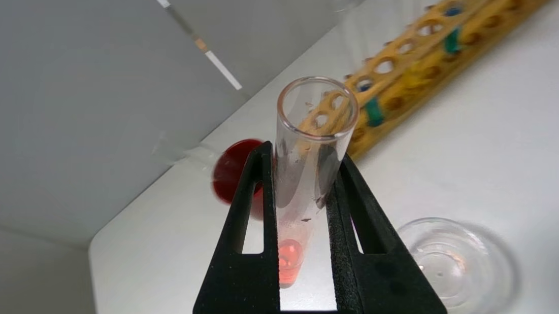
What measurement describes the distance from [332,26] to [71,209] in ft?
1.72

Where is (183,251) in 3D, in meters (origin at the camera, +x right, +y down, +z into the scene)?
(-0.140, 0.138, 0.467)

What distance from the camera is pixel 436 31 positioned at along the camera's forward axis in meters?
0.34

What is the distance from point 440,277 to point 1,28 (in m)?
0.51

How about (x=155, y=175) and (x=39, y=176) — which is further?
(x=155, y=175)

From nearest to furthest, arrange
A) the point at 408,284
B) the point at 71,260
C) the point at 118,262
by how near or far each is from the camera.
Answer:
the point at 408,284 → the point at 118,262 → the point at 71,260

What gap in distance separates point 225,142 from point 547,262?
1.376ft

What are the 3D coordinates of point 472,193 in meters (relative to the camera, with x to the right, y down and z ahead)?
(0.194, 0.036, 0.333)

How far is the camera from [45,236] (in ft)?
1.75

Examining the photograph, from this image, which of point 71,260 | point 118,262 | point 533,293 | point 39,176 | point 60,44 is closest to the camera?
point 533,293

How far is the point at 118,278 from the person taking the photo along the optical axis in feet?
1.65

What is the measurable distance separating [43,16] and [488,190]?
494mm

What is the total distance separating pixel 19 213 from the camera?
481 mm

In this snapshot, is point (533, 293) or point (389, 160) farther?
point (389, 160)

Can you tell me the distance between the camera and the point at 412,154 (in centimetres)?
38.2

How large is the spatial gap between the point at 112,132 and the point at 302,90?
1.462ft

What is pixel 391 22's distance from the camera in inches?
19.27

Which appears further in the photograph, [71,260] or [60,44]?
[71,260]

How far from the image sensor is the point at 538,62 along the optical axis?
365 millimetres

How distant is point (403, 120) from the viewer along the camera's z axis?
406mm

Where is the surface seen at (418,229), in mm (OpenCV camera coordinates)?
(142, 74, 338)

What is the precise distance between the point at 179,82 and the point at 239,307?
0.45m

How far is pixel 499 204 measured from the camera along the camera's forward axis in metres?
0.32
